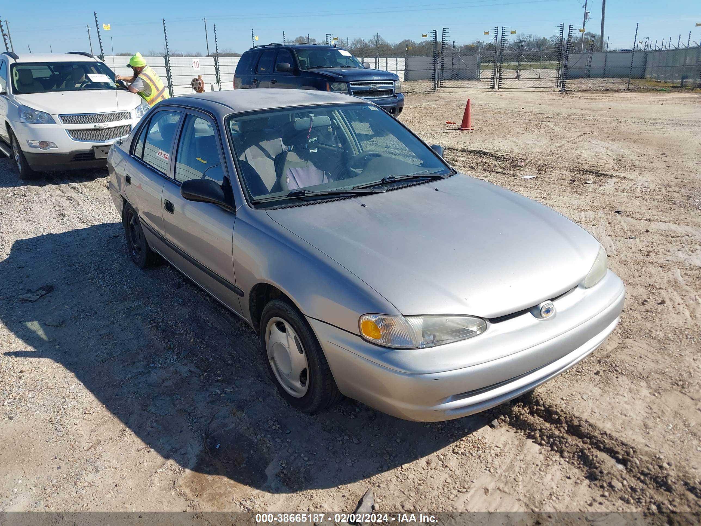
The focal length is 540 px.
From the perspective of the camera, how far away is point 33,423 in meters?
3.19

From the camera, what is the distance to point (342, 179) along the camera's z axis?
366cm

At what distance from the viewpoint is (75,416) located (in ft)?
10.6

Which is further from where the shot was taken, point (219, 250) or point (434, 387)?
point (219, 250)

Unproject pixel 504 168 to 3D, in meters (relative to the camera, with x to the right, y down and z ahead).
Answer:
(2.62, -1.61, 9.16)

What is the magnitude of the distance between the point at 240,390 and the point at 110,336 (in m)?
1.37

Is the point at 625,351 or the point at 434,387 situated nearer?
the point at 434,387

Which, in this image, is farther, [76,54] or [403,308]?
[76,54]

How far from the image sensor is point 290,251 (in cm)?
294

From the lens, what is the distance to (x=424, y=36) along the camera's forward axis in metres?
32.0

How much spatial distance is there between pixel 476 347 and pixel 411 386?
0.35 meters

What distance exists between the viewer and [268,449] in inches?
114

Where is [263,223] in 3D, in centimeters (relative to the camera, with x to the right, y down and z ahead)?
(-52, -23, 318)

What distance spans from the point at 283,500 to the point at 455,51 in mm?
45388

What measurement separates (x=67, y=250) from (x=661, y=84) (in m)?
32.2

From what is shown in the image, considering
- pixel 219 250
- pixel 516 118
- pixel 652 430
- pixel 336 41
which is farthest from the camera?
pixel 336 41

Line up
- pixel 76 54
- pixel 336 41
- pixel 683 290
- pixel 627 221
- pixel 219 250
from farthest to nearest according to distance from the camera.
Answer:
pixel 336 41
pixel 76 54
pixel 627 221
pixel 683 290
pixel 219 250

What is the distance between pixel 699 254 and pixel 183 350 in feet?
15.9

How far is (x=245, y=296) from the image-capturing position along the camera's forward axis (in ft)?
11.1

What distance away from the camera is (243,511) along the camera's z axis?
8.25 feet

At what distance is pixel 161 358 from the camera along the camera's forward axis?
3.82m

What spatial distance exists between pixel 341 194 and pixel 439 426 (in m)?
1.55

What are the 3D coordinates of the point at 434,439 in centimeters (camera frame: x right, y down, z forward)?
(46, 97, 294)
